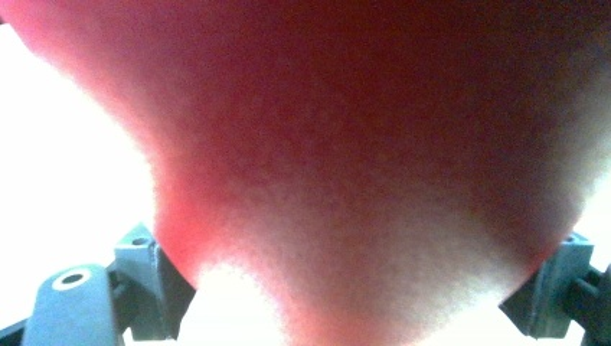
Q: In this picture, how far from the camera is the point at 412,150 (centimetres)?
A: Approximately 3.9 cm
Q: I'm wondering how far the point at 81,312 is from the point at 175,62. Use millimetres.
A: Approximately 50 mm
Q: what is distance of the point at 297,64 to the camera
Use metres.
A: Approximately 0.034 m
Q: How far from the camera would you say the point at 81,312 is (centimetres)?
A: Approximately 5.6 cm
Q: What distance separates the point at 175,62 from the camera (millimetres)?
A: Approximately 36 mm
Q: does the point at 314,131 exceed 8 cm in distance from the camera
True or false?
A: False
